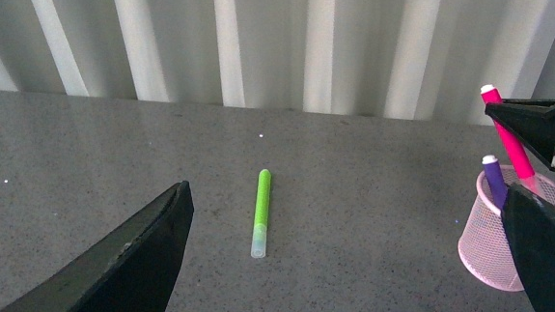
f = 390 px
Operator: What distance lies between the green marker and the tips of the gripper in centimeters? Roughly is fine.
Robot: ~36 centimeters
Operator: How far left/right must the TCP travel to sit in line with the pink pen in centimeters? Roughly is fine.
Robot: right: 15 centimeters
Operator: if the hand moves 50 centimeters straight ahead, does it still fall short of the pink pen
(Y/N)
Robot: N
